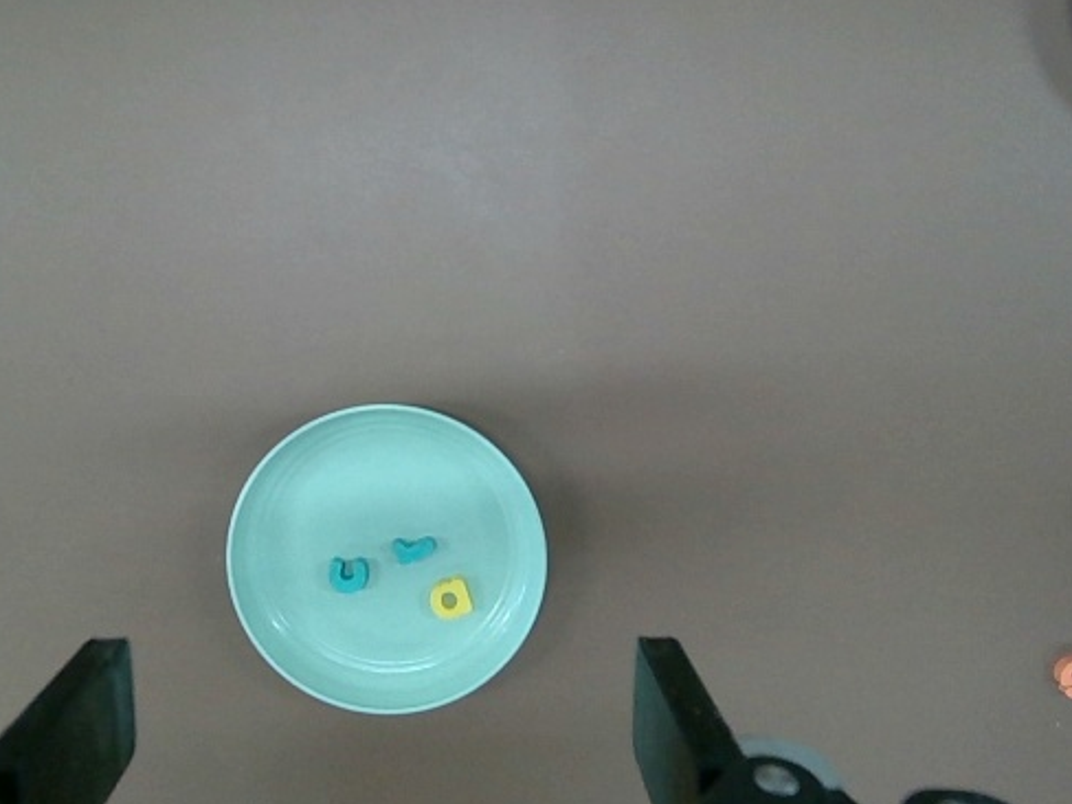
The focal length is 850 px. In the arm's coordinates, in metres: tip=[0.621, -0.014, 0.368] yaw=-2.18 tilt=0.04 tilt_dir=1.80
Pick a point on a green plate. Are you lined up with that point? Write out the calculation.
Green plate: pixel (361, 479)
Going straight down, the gripper lands at: (440, 362)
Gap right in the picture ≈ -0.051 m
Gap up in the picture ≈ -0.073 m
Picture right, in the arm's axes = (cos(yaw), sin(yaw)) = (cos(-2.18), sin(-2.18)) = (-0.572, -0.820)
Picture up, in the arm's axes = (-sin(yaw), cos(yaw)) = (0.820, -0.572)
Move = gap right * picture right + gap up * picture up = -0.051 * (-0.572, -0.820) + (-0.073) * (0.820, -0.572) = (-0.031, 0.084) m
New position = tip + move = (0.621, -0.014) + (-0.031, 0.084) = (0.590, 0.070) m
Distance to move = sqrt((-0.031)^2 + 0.084^2) = 0.090 m
Lined up (within 0.02 m)? 0.090 >= 0.02, so no
